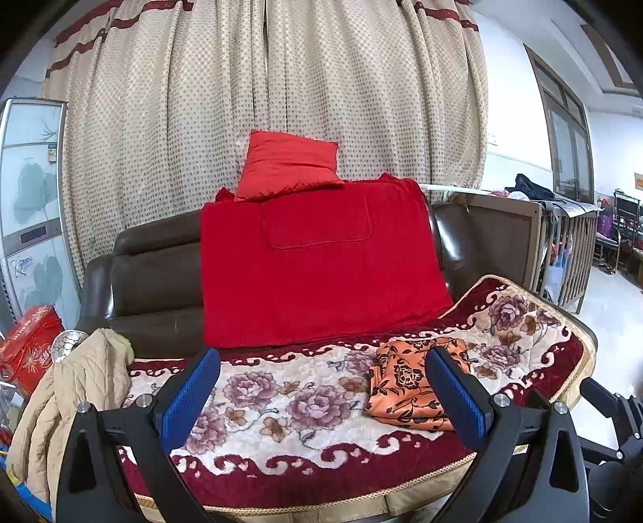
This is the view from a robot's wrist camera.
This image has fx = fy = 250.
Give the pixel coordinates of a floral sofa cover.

(281, 402)

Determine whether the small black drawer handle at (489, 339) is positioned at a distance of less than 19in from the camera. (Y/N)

Small black drawer handle not visible.

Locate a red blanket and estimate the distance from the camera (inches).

(314, 274), 32in

